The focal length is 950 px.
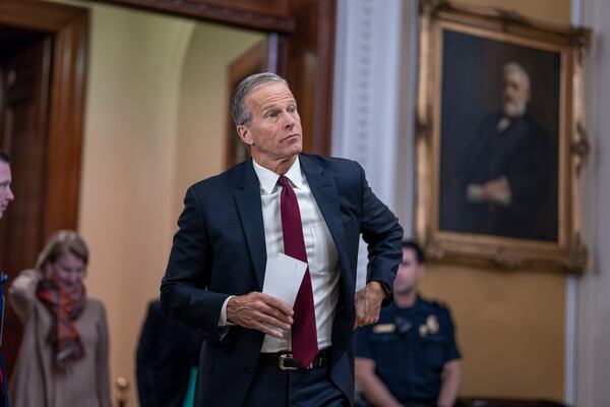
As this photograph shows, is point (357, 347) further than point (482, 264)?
No

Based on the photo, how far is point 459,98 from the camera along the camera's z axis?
6.63 meters

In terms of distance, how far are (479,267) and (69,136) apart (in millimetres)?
3600

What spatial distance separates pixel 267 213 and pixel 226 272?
236mm

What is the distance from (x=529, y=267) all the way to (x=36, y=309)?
3.41 m

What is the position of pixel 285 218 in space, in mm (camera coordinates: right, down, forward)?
(-63, 47, 3016)

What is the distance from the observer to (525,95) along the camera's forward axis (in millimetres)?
6863

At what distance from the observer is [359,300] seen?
3023 millimetres

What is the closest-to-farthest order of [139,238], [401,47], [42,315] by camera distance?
[42,315] → [401,47] → [139,238]

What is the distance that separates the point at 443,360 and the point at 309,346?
9.67 ft

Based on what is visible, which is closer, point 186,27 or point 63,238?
point 63,238

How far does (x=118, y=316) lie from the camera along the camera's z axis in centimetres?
848

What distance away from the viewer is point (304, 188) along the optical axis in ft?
10.3

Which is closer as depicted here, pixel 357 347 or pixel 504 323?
pixel 357 347

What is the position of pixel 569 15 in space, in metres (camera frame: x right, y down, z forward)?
(1.99, -1.41, 7.15)

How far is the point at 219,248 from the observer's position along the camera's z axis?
300 centimetres

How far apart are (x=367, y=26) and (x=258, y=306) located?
384 centimetres

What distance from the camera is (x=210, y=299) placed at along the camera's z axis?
9.58 feet

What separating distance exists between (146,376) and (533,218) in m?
3.16

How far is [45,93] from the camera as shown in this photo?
7891 millimetres

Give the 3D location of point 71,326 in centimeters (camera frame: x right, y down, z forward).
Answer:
(-135, 71, 552)

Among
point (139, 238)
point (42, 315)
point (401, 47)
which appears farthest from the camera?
point (139, 238)

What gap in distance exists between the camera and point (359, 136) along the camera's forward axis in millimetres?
6184
